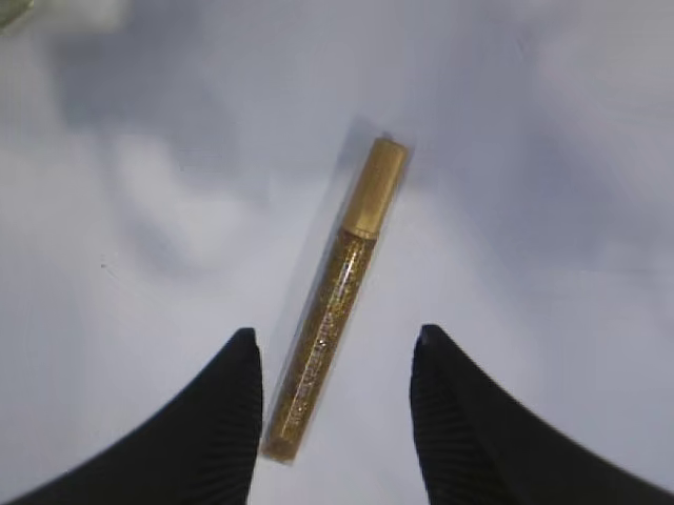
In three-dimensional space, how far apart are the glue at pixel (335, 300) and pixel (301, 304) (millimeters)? 20 mm.
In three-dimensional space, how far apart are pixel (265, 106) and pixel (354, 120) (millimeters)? 30 mm.
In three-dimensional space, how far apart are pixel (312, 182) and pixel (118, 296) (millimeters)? 85 mm.
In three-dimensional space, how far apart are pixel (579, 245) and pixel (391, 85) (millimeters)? 89 mm.
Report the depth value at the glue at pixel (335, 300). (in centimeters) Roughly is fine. 18 cm.
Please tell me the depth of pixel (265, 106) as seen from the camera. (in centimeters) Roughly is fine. 18 cm.
